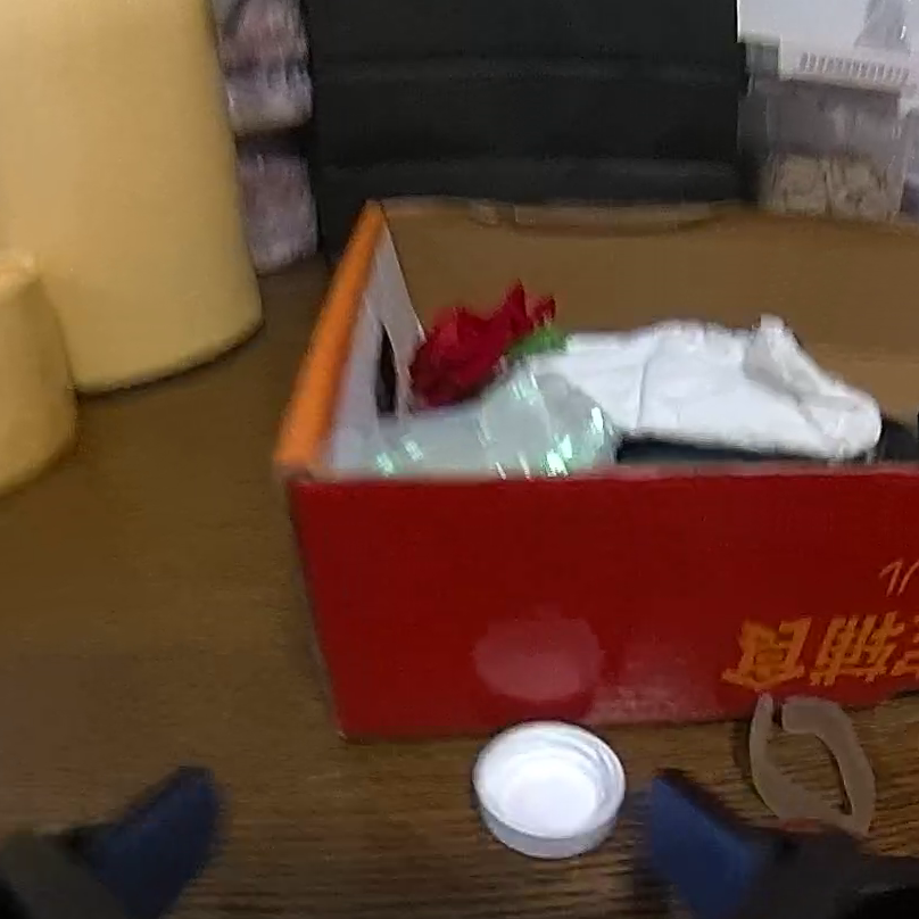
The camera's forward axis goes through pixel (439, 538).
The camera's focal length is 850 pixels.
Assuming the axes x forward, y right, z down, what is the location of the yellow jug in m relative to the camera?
(0.309, -0.149, -0.193)

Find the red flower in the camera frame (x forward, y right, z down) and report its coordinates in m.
(0.268, 0.016, -0.080)

